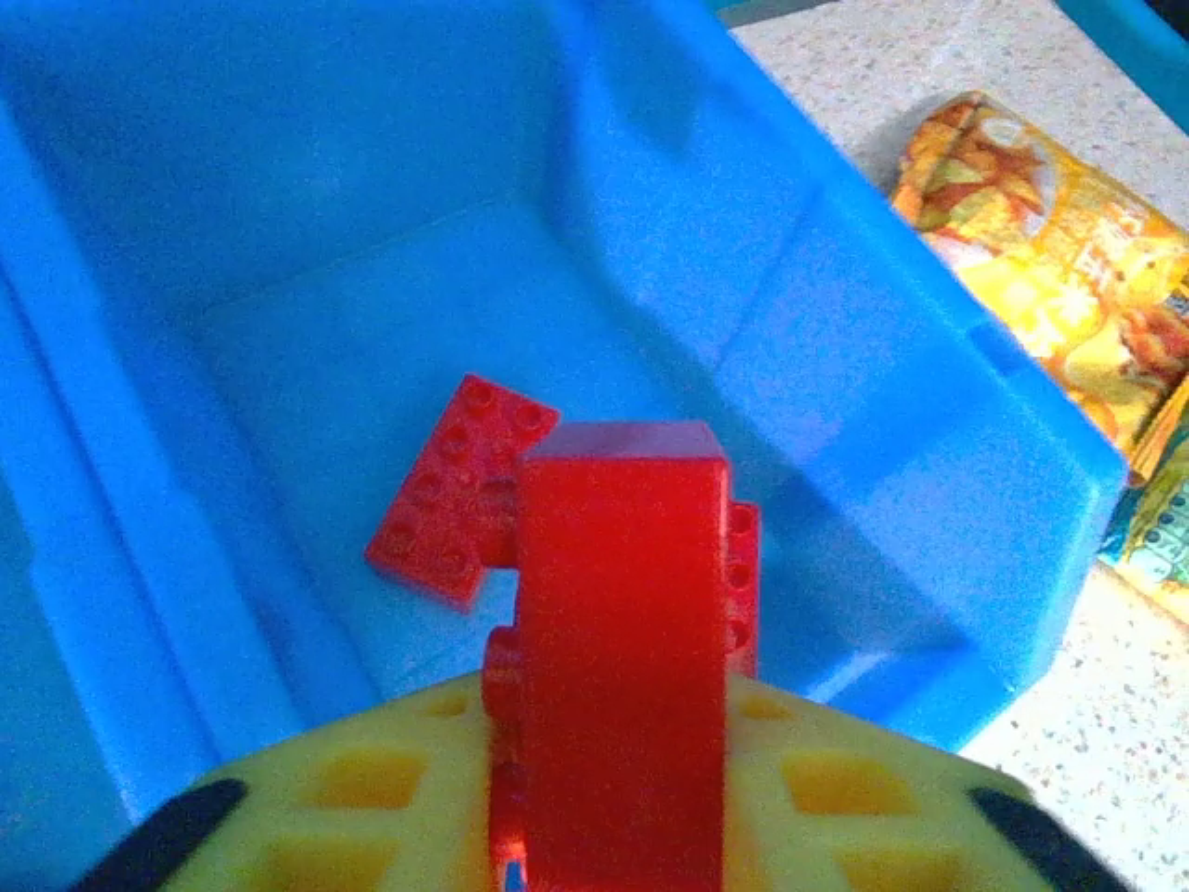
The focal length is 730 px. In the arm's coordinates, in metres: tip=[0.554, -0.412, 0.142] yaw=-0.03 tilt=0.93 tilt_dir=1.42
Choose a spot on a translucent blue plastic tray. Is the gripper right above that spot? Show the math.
Translucent blue plastic tray: pixel (287, 214)
Spot straight below the gripper: (604, 710)
Error right in the picture ≈ -0.083 m
Error up in the picture ≈ 0.144 m
Picture right, in the arm's axes = (cos(yaw), sin(yaw)) = (cos(-0.03), sin(-0.03)) = (1.000, -0.030)
Picture up, in the arm's axes = (-sin(yaw), cos(yaw)) = (0.030, 1.000)
Move = error right × picture right + error up × picture up = -0.083 × (1.000, -0.030) + 0.144 × (0.030, 1.000) = (-0.079, 0.146) m
Goal = tip + move = (0.554, -0.412) + (-0.079, 0.146) = (0.475, -0.266) m
Length of the move = √((-0.079)² + 0.146²) = 0.166 m
Lined up (within 0.02 m)? 0.166 ≥ 0.02, so no
